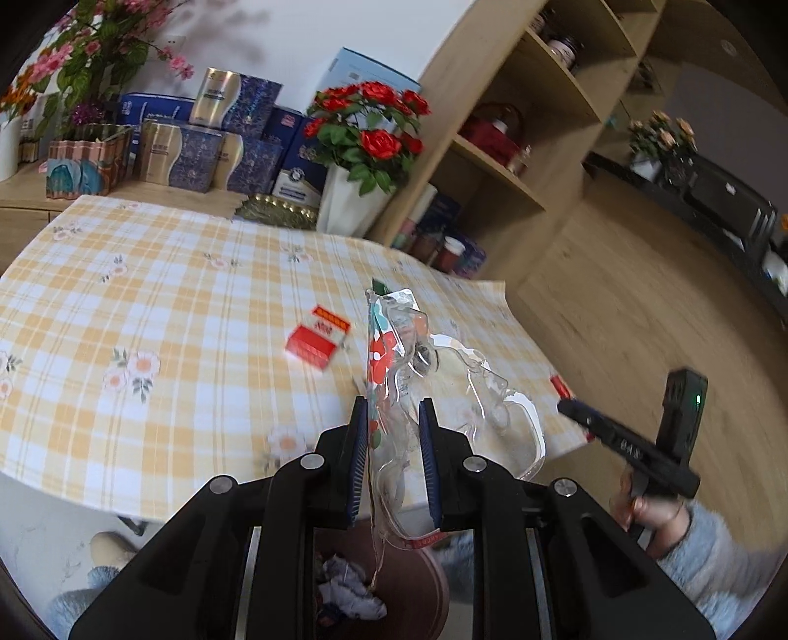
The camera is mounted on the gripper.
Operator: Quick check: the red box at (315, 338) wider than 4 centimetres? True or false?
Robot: true
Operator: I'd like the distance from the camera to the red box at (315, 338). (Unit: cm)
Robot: 36.5
